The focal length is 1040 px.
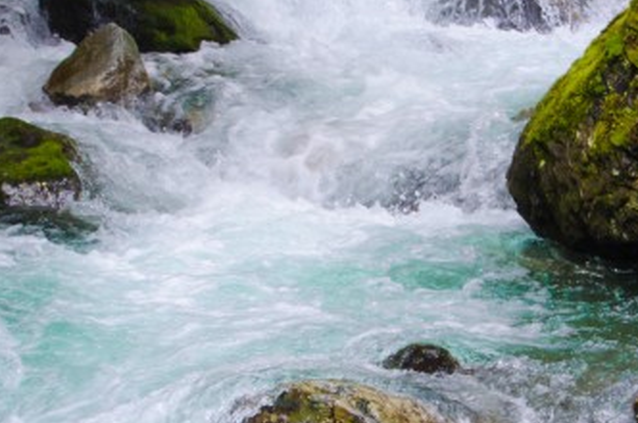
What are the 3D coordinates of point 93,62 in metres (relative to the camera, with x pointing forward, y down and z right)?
(12.68, -1.80, -2.73)

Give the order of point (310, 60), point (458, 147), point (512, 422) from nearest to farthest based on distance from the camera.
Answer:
point (512, 422) < point (458, 147) < point (310, 60)

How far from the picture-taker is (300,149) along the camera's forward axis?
1171cm

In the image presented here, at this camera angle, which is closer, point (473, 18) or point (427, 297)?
point (427, 297)

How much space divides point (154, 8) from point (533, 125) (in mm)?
7075

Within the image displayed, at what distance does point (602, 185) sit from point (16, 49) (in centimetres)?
860

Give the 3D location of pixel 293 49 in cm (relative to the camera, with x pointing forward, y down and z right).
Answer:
(1512, -235, -37)

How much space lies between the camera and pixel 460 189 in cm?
1054

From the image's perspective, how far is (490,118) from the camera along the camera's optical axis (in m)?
11.5

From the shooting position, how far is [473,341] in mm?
7379

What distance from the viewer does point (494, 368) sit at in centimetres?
687

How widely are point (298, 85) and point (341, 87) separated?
0.55 meters

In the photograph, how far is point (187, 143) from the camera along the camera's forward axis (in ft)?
39.0

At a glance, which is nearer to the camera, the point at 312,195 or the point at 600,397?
the point at 600,397

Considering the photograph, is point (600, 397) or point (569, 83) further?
point (569, 83)

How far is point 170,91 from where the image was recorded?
42.3ft

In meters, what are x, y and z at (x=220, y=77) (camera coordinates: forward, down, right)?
(13.45, -1.72, -1.27)

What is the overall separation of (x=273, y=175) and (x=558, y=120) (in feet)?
12.7

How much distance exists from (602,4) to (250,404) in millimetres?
12805

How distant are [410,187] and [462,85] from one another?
3.03m

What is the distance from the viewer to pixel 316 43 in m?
15.5

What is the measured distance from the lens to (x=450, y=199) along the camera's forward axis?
10508mm

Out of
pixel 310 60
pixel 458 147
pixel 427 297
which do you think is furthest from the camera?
pixel 310 60
